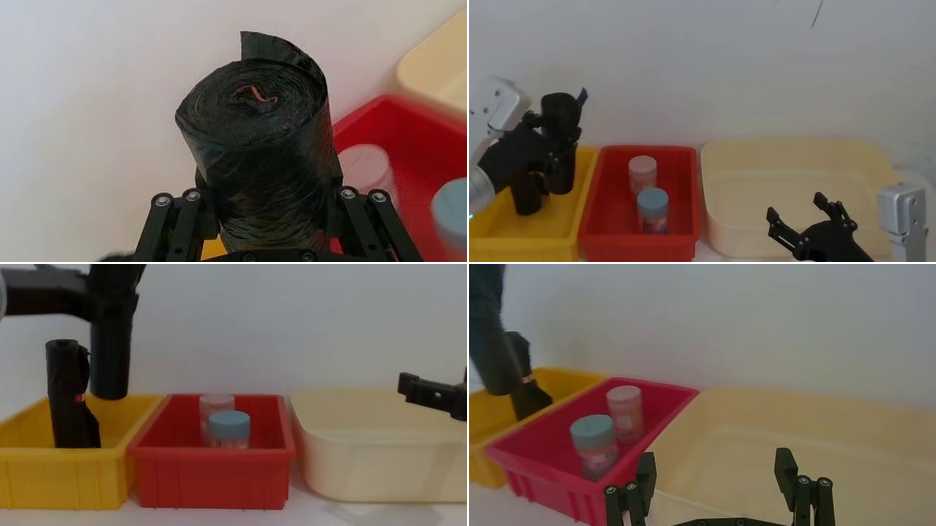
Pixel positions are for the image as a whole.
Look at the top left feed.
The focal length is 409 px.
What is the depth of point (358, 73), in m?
0.440
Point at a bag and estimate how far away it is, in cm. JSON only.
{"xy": [257, 143], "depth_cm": 13.4}
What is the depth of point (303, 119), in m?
0.138
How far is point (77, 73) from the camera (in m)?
0.292
